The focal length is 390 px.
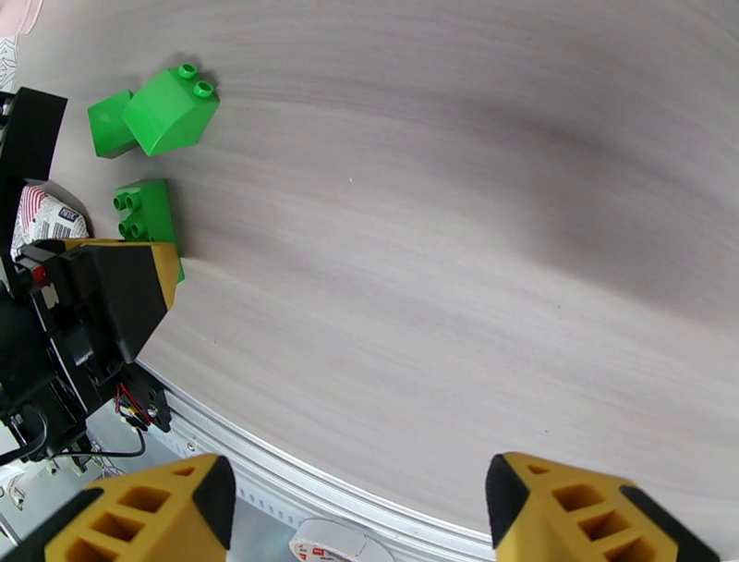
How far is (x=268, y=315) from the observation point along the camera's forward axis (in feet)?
0.65

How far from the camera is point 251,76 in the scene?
14.5 cm

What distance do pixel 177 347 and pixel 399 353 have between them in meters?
0.17

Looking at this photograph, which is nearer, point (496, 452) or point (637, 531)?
point (637, 531)

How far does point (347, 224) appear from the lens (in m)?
0.16

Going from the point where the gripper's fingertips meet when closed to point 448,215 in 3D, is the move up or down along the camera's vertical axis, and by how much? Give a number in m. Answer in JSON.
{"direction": "up", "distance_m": 0.074}

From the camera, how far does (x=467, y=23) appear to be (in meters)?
0.10

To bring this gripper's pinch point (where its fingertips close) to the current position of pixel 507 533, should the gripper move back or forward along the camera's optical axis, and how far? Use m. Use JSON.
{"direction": "back", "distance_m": 0.017}

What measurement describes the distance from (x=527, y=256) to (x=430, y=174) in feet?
0.15

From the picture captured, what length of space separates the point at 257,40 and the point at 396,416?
7.49 inches

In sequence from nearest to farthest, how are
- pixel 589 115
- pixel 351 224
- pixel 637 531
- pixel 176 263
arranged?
pixel 637 531, pixel 589 115, pixel 351 224, pixel 176 263

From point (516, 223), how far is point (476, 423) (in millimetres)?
98

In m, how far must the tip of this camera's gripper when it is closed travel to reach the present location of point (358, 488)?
0.17

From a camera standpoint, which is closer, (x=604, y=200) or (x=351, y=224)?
(x=604, y=200)

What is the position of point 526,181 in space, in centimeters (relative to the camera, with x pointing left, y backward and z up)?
(-5.5, -12.1, 3.5)

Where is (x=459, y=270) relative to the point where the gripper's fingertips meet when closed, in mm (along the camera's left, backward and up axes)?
(-33, -55, 55)

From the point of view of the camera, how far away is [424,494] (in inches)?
8.34

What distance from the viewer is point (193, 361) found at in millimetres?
253

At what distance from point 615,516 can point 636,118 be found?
0.12 meters

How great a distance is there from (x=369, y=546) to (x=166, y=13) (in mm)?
382

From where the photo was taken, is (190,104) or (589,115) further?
(190,104)

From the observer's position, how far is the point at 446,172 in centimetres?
13.1

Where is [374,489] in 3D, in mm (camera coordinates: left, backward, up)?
(-6, -229, -132)

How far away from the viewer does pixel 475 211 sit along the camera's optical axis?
13.3 cm

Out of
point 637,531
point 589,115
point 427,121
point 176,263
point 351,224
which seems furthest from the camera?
point 176,263

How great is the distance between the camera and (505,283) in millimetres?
139

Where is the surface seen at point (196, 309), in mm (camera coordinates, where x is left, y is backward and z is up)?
(104, -224, -14)
